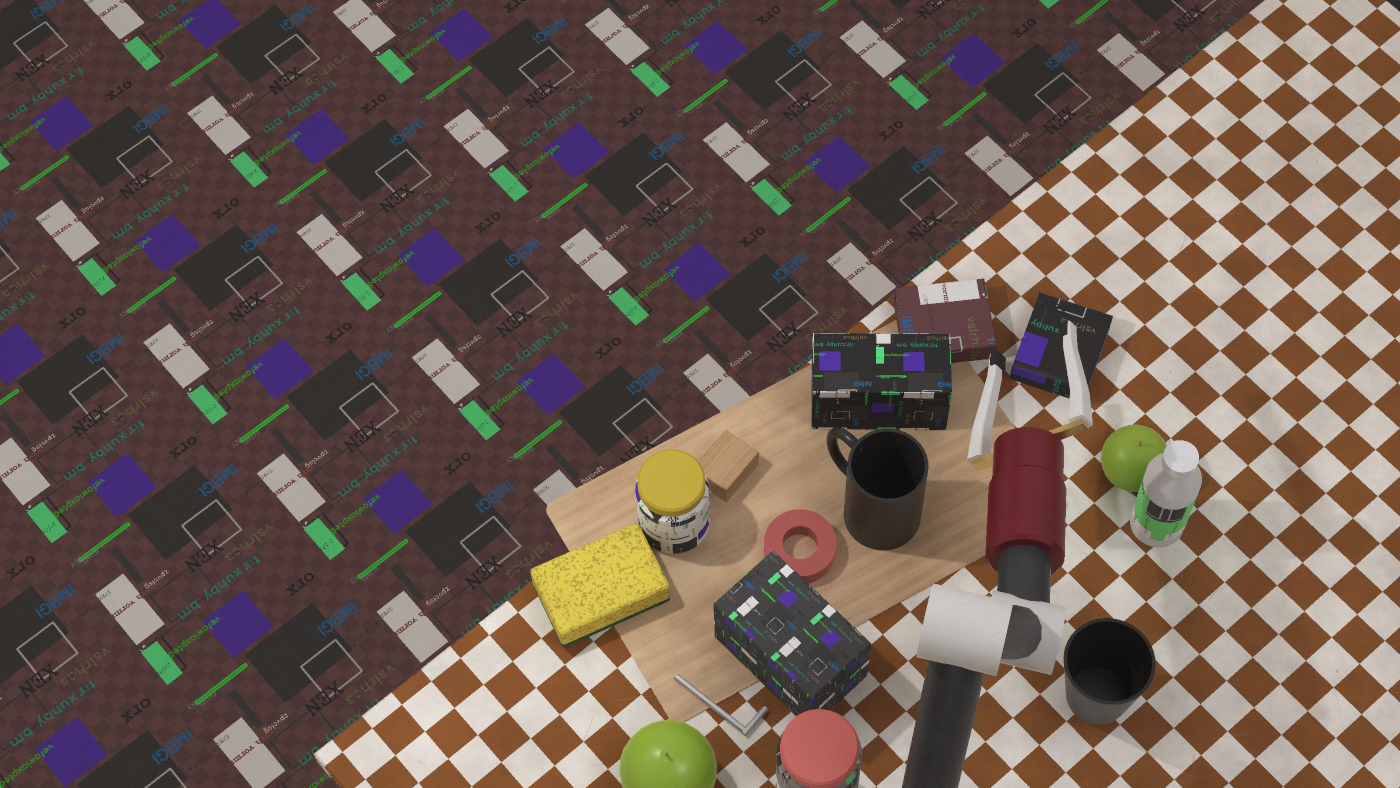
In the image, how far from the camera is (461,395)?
329.4 cm

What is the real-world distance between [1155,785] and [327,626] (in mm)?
1320

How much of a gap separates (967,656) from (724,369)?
1530 millimetres

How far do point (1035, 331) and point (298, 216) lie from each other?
1.41 meters

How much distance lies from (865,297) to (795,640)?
1272 millimetres

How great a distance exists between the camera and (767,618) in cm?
213.7

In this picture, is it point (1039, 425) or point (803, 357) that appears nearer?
point (1039, 425)

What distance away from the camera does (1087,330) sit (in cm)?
231.5

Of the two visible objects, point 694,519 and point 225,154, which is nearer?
point 694,519

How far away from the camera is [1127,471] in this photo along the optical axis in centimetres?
223.1

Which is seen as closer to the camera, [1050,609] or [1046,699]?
[1050,609]

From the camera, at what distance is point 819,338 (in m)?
2.26

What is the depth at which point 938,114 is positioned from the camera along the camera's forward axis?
347.0 cm

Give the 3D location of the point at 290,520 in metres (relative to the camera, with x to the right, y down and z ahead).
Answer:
(-0.524, 0.162, 3.220)

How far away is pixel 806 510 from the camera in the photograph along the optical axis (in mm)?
2248

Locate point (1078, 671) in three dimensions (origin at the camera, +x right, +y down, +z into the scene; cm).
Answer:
(32.9, 24.1, 218.9)

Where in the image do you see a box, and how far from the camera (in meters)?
(949, 316), 2.322 meters

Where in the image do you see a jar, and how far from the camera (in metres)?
[673,501], 2.170 metres

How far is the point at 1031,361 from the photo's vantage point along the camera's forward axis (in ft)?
7.55
